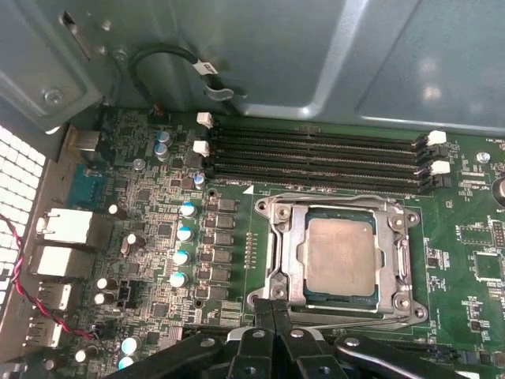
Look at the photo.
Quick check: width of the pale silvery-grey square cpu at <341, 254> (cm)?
Around 4 cm

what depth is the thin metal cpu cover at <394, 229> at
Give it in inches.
Around 7 in

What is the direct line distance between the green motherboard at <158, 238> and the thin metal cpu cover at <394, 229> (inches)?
Around 6 in

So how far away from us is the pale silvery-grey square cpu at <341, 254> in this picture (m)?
Around 0.18 m

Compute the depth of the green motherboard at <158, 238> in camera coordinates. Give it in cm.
Around 19 cm

